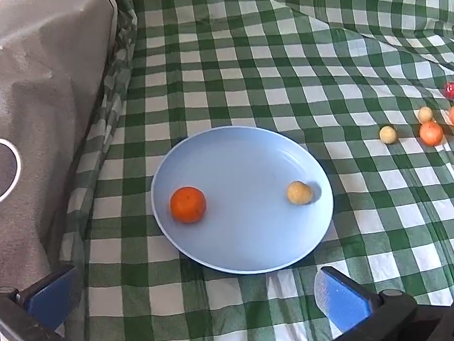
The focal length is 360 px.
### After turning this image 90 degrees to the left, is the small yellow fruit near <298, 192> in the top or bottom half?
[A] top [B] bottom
A

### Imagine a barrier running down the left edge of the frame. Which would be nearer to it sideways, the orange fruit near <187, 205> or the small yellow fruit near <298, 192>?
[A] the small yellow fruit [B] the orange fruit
B

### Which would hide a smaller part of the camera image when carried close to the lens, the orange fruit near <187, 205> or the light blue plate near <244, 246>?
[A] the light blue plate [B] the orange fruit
B

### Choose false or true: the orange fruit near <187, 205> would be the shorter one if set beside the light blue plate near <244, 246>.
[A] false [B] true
B

